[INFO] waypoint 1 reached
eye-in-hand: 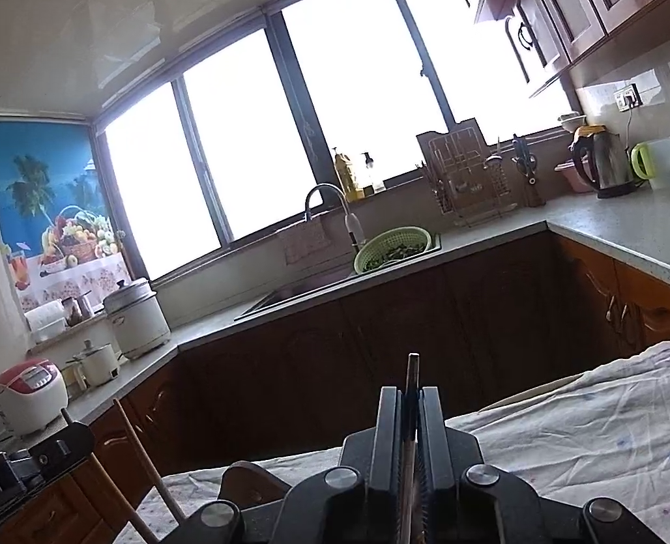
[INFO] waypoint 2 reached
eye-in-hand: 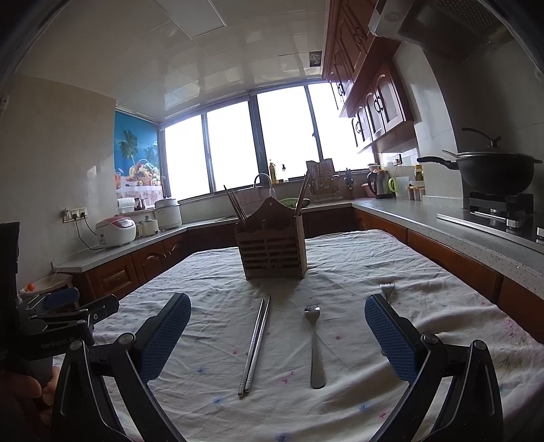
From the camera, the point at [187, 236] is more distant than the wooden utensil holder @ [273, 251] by 1.32 m.
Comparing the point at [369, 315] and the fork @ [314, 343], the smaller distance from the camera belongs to the point at [369, 315].
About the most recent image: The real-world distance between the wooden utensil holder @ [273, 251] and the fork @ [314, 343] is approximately 0.25 m.
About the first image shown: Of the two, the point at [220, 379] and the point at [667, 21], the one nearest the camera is the point at [667, 21].
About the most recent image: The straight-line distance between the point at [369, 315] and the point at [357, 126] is 2.06 m.
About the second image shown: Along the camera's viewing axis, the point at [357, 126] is 1.71 m out.
